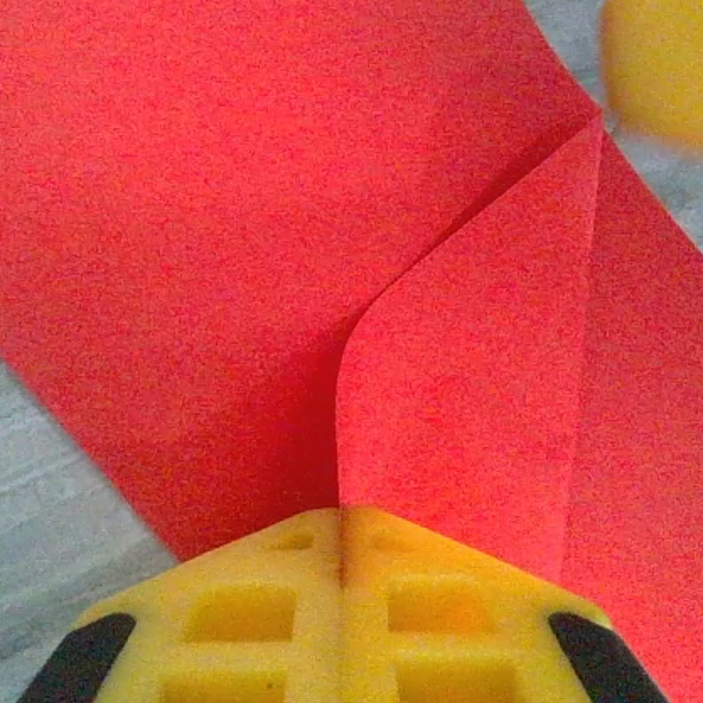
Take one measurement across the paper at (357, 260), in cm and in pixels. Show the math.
Real size ≈ 9.3 cm
Edge pixels: (113, 478), (567, 75)
Apparent size = √((567 − 113)² + (478 − 75)²) = 607 px
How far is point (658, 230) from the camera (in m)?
0.12
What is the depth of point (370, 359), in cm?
9.5
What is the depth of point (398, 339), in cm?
9.7
